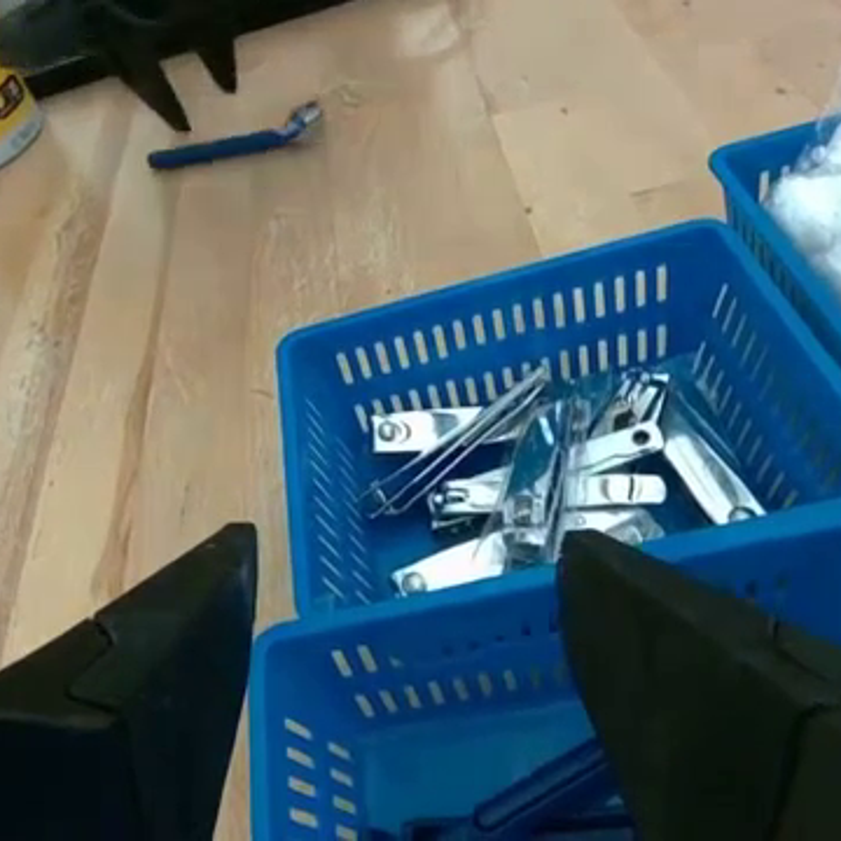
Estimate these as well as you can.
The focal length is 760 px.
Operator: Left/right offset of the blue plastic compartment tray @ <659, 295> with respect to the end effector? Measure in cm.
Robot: 10.2 centimetres to the right
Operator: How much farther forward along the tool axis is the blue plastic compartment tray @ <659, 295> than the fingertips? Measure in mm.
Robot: 160 millimetres
